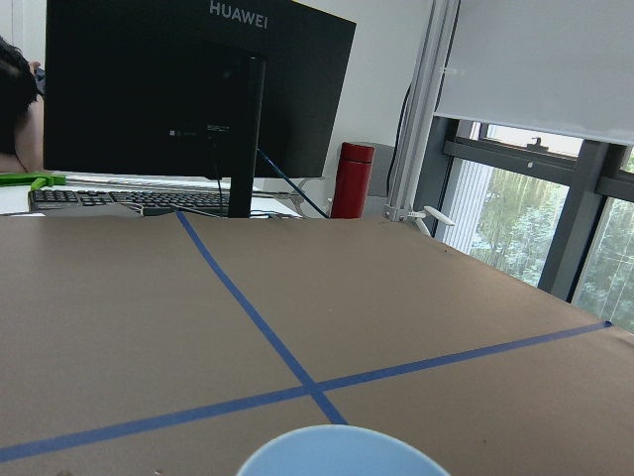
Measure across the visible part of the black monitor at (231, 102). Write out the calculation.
True span: about 51.1 cm
Edge pixels: (47, 99), (337, 105)
Span in the image = sqrt((337 - 47)^2 + (105 - 99)^2) = 290 px
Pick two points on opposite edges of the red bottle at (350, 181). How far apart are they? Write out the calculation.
True span: about 5.9 cm
Edge pixels: (336, 179), (368, 184)
Span in the image = sqrt((368 - 336)^2 + (184 - 179)^2) = 32 px
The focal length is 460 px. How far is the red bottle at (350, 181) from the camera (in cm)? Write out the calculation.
Distance from the camera = focal length * true span / span in the image = 460 * 5.9 / 32 = 84.8 cm
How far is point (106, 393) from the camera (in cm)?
28.3
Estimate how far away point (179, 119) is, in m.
0.725
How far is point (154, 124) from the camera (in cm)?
70.5
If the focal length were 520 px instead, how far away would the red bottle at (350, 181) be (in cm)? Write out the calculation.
Distance from the camera = focal length * true span / span in the image = 520 * 5.9 / 32 = 95.9 cm
